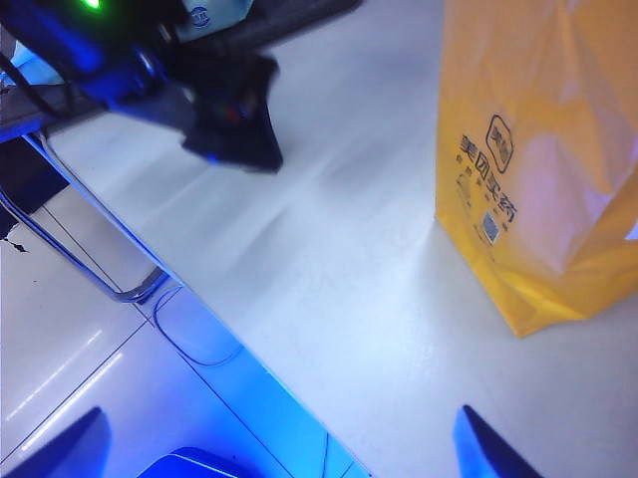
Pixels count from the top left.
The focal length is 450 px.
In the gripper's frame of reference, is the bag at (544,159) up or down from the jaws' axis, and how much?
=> up: 24 mm
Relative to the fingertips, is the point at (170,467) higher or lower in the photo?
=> lower
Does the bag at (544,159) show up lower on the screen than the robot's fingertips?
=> no
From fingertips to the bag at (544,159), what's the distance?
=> 120 mm
